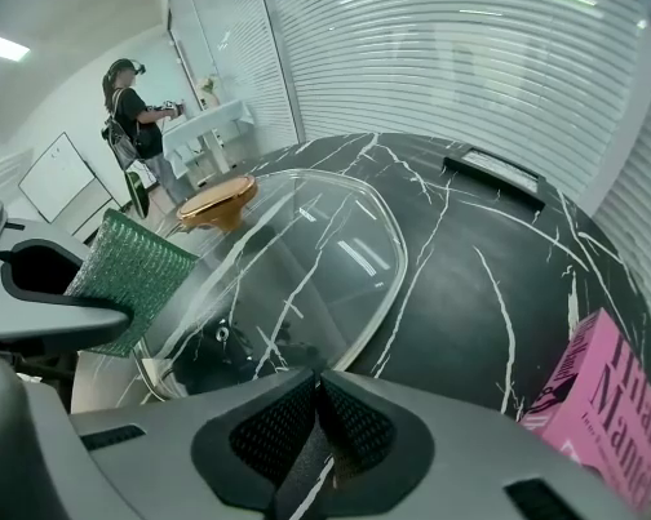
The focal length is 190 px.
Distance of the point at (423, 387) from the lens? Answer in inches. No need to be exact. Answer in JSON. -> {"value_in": 3}
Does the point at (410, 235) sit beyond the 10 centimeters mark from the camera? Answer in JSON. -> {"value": true}
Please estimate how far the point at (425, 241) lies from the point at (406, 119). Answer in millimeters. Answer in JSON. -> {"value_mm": 571}
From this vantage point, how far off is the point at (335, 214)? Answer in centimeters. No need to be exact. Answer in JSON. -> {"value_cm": 20}
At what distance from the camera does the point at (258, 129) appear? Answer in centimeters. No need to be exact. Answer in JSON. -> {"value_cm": 123}
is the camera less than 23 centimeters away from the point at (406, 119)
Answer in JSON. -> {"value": false}
